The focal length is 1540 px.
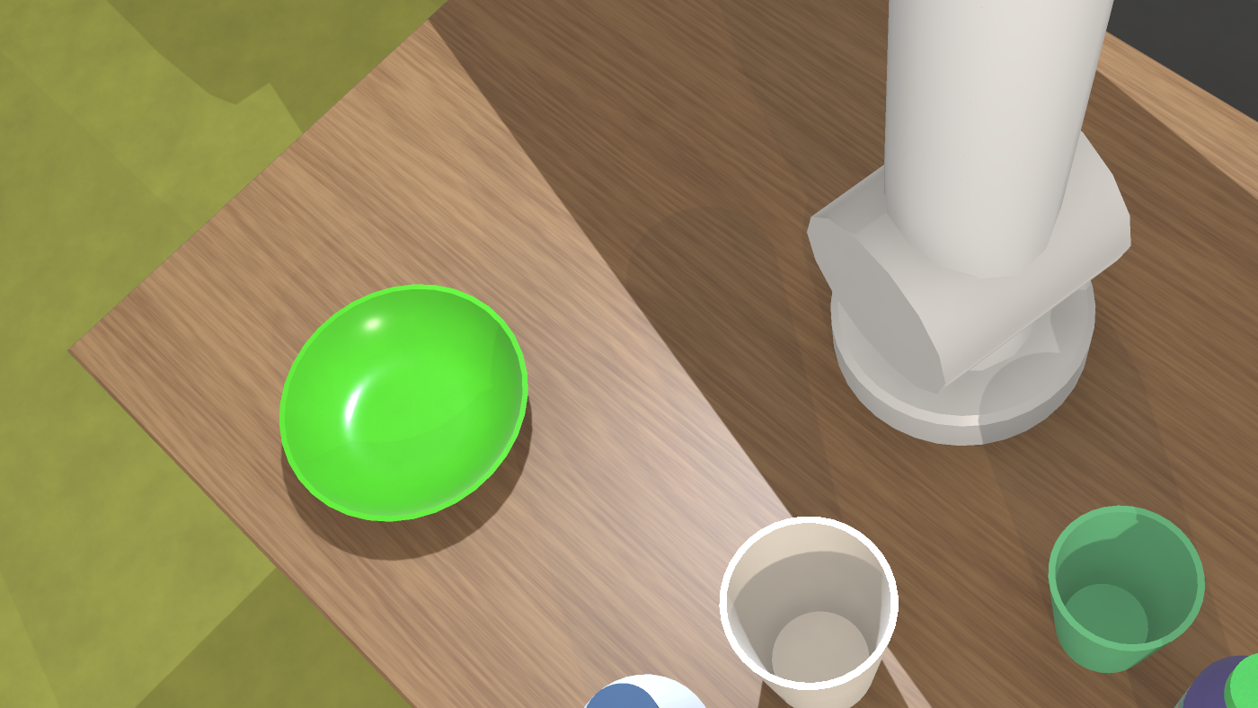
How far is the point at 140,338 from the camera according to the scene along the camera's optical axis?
35.87 inches

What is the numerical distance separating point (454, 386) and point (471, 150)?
0.157m

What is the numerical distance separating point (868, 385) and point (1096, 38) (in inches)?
11.15

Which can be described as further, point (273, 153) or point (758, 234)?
point (273, 153)

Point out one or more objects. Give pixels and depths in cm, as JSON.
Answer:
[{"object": "cup", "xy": [1122, 587], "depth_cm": 75.1}]

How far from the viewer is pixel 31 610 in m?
1.640

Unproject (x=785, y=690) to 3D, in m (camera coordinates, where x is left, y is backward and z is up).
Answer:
(-0.068, -0.670, -0.146)

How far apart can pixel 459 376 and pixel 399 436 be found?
4.7cm

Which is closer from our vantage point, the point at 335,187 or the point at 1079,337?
the point at 1079,337

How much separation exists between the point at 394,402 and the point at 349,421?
0.027m

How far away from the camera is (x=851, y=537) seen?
0.680m

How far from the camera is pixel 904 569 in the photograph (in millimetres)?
778

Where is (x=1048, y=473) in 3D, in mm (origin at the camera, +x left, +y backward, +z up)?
(-214, -787, -61)

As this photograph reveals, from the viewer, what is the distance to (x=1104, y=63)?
882 millimetres

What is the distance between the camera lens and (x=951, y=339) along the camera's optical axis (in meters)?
0.688

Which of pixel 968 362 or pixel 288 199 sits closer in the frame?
pixel 968 362

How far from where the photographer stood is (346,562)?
83.0cm

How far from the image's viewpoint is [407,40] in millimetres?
971
